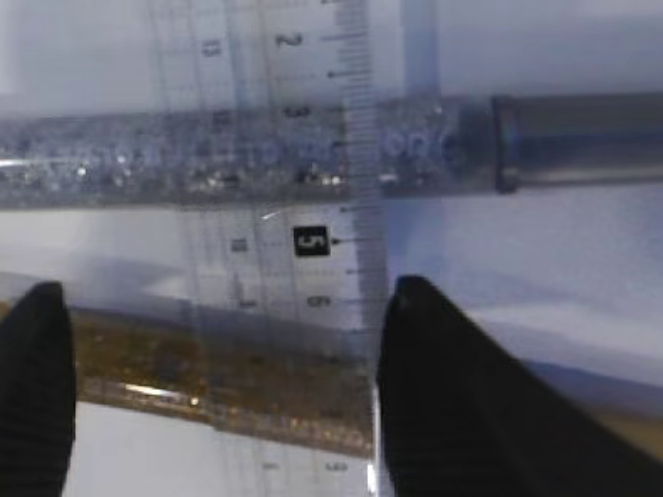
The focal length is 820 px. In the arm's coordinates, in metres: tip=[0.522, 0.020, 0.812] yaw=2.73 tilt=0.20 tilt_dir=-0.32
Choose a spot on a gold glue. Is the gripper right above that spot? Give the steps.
Gold glue: pixel (210, 371)
Spot straight below the gripper: (236, 250)
Offset right in the picture ≈ -0.003 m
Offset up in the picture ≈ -0.022 m
Picture right, in the arm's axes = (cos(yaw), sin(yaw)) = (cos(2.73), sin(2.73)) = (-0.916, 0.400)
Picture up, in the arm's axes = (-sin(yaw), cos(yaw)) = (-0.400, -0.916)
Move = offset right × picture right + offset up × picture up = -0.003 × (-0.916, 0.400) + (-0.022) × (-0.400, -0.916) = (0.012, 0.019) m
New position = tip + move = (0.522, 0.020) + (0.012, 0.019) = (0.534, 0.039) m
Distance to move = √(0.012² + 0.019²) = 0.022 m
Lined up (within 0.02 m)? 0.022 ≥ 0.02, so no
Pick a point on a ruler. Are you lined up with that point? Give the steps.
Ruler: pixel (319, 178)
Spot straight below the gripper: (236, 250)
Offset right in the picture ≈ 0.013 m
Offset up in the picture ≈ 0.015 m
Picture right, in the arm's axes = (cos(yaw), sin(yaw)) = (cos(2.73), sin(2.73)) = (-0.916, 0.400)
Picture up, in the arm's axes = (-sin(yaw), cos(yaw)) = (-0.400, -0.916)
Move = offset right × picture right + offset up × picture up = 0.013 × (-0.916, 0.400) + 0.015 × (-0.400, -0.916) = (-0.018, -0.009) m
New position = tip + move = (0.522, 0.020) + (-0.018, -0.009) = (0.504, 0.011) m
Distance to move = √((-0.018)² + (-0.009)²) = 0.02012 m
Lined up (within 0.02 m)? 0.02012 ≥ 0.02, so no
